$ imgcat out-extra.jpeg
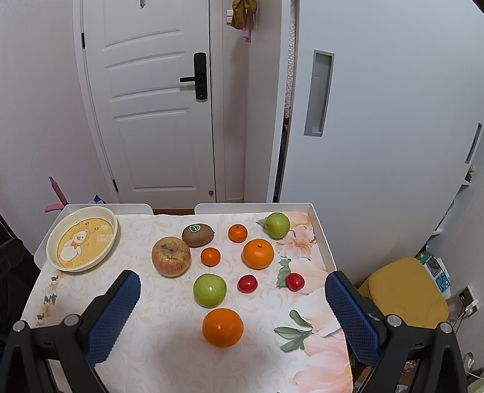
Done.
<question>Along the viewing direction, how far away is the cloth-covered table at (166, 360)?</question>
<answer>Approx. 25 centimeters</answer>
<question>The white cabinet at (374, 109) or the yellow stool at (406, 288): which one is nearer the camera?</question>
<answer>The white cabinet</answer>
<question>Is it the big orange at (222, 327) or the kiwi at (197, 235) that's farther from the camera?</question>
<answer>The kiwi</answer>
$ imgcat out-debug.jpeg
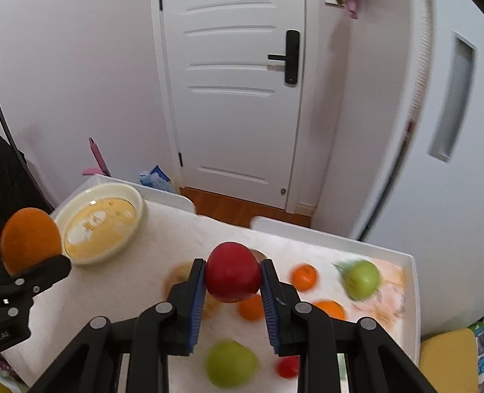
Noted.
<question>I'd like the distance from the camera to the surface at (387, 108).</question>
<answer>Approx. 27 centimeters</answer>
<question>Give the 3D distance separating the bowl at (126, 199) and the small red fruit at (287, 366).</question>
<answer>Approx. 39 centimeters</answer>
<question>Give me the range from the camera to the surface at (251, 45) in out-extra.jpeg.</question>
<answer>Approx. 75 centimeters</answer>
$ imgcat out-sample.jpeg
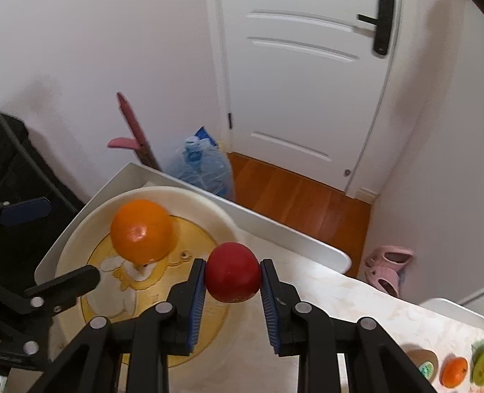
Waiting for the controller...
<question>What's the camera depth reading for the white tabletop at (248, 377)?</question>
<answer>Approx. 13 centimeters</answer>
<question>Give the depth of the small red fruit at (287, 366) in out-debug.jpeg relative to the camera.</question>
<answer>Approx. 17 centimeters</answer>
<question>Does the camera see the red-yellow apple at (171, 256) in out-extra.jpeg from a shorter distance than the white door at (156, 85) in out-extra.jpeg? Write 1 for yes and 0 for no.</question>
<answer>1</answer>
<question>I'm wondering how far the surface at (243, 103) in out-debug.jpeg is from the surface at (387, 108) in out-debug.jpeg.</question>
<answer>Approx. 92 centimeters</answer>
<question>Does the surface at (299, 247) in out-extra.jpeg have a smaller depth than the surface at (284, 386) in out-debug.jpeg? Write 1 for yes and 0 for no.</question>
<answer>0</answer>
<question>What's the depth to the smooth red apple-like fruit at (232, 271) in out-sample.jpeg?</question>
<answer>Approx. 10 centimeters</answer>
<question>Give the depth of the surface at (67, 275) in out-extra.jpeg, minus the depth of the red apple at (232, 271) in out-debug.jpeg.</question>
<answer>23 centimeters</answer>
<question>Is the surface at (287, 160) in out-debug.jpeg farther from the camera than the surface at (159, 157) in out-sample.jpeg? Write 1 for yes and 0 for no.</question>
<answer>1</answer>
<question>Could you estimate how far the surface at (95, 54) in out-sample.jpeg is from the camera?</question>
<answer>Approx. 45 centimeters</answer>
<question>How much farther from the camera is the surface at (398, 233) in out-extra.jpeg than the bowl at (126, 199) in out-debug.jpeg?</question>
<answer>36 centimeters</answer>
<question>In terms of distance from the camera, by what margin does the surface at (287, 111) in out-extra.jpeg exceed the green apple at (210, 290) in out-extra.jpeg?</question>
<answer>Approx. 13 centimeters</answer>
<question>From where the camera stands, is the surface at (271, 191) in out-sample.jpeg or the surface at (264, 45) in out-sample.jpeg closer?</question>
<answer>The surface at (264, 45) in out-sample.jpeg</answer>
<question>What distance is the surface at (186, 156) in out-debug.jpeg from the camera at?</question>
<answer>Approx. 145 centimeters</answer>
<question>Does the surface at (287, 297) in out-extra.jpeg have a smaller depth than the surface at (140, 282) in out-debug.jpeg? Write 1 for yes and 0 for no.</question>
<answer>0</answer>
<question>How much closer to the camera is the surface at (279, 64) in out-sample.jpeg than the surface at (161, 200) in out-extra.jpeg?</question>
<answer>70 centimeters</answer>
